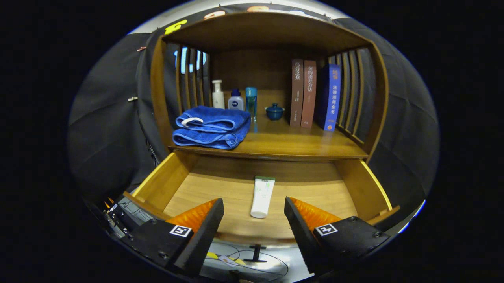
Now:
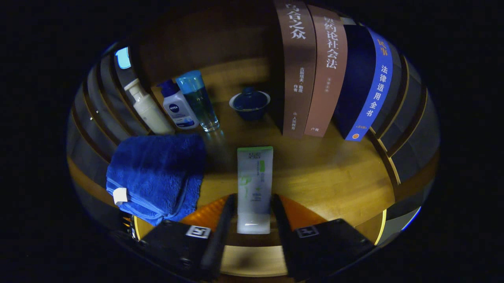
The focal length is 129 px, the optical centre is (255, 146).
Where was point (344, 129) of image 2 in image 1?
[322, 124]
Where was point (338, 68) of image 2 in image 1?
[312, 91]
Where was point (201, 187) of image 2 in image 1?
[246, 134]
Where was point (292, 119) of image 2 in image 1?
[294, 115]
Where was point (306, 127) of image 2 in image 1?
[301, 121]
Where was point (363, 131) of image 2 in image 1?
[332, 124]
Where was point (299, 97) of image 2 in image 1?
[297, 103]
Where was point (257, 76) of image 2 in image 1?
[278, 99]
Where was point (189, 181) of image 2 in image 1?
[242, 128]
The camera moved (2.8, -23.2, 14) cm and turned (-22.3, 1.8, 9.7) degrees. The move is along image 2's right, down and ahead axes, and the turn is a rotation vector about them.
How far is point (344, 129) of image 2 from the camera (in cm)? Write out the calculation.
Match in image 1: (322, 124)
Lens distortion: too large to triangulate
Depth by eye ≈ 19.2 cm
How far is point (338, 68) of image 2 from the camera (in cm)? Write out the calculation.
Match in image 1: (312, 91)
Lens distortion: too large to triangulate
Depth by eye ≈ 10.0 cm
